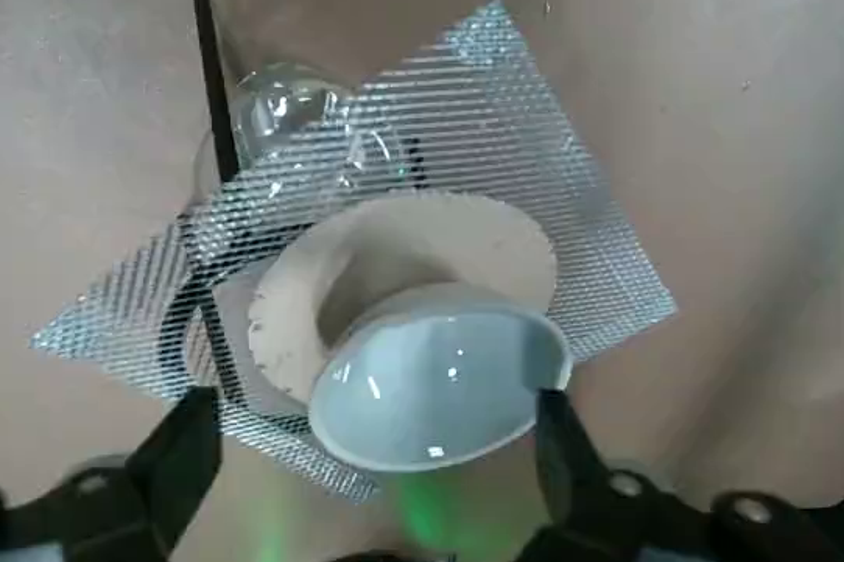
Quick one: fingertip distance to the crucible at column 435, row 386? Give it in centimeters. Round it.
Approximately 2 cm.
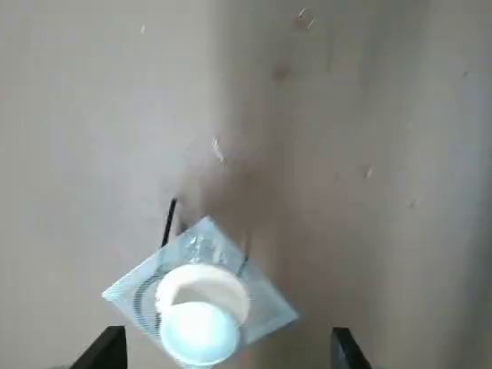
Quick one: fingertip distance to the crucible at column 199, row 315? Give it in centimeters. Round it.
Approximately 14 cm.
